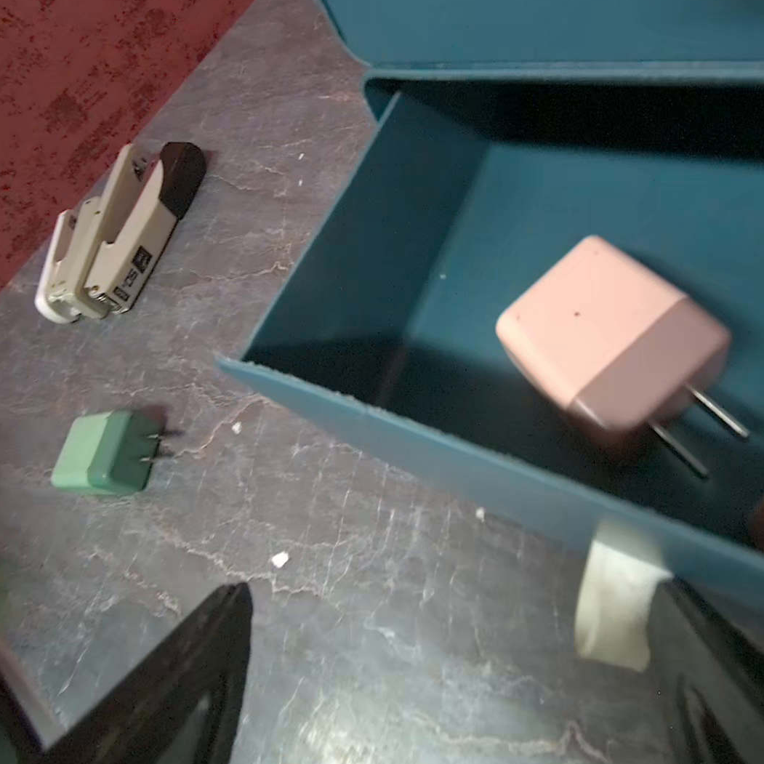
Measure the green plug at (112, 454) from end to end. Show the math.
Real size ~ 5.1 cm
Endpoints: (66, 439), (150, 467)
Size in pixels = sqrt((150 - 66)**2 + (467 - 439)**2) = 89 px
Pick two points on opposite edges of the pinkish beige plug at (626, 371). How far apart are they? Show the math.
Real size ~ 4.1 cm
Endpoints: (579, 424), (691, 299)
Size in pixels = sqrt((691 - 579)**2 + (424 - 299)**2) = 168 px
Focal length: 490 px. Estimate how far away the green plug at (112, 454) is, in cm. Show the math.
Distance from the camera = focal length * real size / size in pixels = 490 * 5.1 / 89 = 28.1 cm
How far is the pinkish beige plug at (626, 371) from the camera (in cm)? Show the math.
Distance from the camera = focal length * real size / size in pixels = 490 * 4.1 / 168 = 12.0 cm
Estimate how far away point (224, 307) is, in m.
0.337
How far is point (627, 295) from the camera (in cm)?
13.1
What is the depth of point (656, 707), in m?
0.169
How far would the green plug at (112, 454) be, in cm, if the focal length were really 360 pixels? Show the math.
Distance from the camera = focal length * real size / size in pixels = 360 * 5.1 / 89 = 20.6 cm
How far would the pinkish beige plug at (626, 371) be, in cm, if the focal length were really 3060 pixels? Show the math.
Distance from the camera = focal length * real size / size in pixels = 3060 * 4.1 / 168 = 74.7 cm
